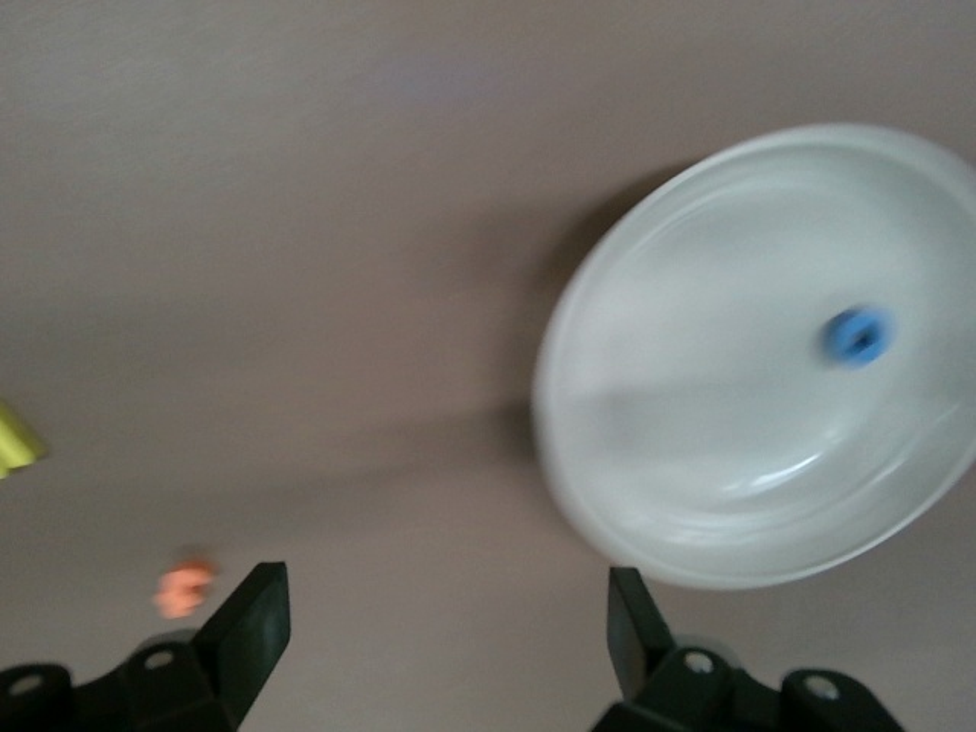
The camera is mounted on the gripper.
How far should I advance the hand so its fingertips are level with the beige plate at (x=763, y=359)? In the pointing direction, the distance still to close between the jaws and the beige plate is 3.9 inches.
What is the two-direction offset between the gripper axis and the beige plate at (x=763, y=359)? The alignment correction needed for the beige plate at (x=763, y=359) in the gripper frame is 5.2 inches to the right and 2.1 inches up.
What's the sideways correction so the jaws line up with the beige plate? The off-center distance of the beige plate from the gripper centerline is 5.2 inches to the right.
